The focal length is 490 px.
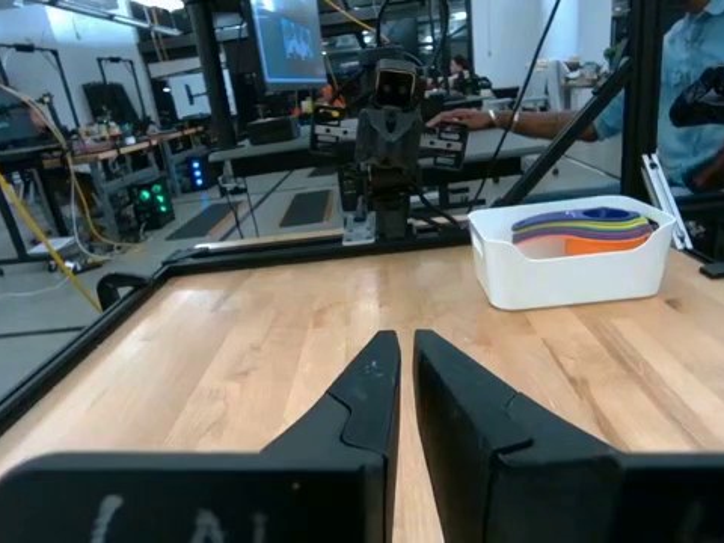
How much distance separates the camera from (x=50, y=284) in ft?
12.286

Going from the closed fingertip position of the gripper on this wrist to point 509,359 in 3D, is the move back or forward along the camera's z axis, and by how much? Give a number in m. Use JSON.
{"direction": "forward", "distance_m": 0.328}

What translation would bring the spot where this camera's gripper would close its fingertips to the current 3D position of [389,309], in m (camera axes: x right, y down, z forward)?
(0.023, 0.024, 0.458)

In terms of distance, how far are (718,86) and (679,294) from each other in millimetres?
372

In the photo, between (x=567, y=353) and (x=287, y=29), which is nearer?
(x=567, y=353)

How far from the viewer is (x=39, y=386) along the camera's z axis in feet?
1.580

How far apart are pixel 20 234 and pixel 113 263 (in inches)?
43.29

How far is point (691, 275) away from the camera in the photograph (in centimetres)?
55.2

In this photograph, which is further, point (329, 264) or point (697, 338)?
point (329, 264)

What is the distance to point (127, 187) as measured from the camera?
4532 mm

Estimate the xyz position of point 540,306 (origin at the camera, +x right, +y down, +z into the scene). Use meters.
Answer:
(0.190, 0.038, 0.520)

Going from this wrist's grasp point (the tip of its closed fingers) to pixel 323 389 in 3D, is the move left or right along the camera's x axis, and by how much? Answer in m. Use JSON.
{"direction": "left", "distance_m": 0.044}

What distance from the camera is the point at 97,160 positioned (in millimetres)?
4210

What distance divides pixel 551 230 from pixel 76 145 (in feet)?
15.106

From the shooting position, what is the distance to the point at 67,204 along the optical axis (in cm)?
427.6

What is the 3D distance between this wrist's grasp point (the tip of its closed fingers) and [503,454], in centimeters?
5.2

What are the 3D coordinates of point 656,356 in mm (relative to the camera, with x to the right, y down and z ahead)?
(250, 72, 411)

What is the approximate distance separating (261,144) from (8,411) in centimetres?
85.9

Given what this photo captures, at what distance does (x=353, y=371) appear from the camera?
0.083 meters

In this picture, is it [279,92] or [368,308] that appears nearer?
[368,308]

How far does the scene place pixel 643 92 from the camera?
0.667 meters

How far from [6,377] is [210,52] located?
2.157 m

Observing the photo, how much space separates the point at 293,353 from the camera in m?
0.499

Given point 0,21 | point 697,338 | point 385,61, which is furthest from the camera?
point 0,21

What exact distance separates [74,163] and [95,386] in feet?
13.938

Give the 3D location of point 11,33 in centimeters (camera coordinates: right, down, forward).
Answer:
(-321.1, -217.6, 442.6)

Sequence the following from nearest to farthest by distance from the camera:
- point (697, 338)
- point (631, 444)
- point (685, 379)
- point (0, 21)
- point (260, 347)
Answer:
1. point (631, 444)
2. point (685, 379)
3. point (697, 338)
4. point (260, 347)
5. point (0, 21)
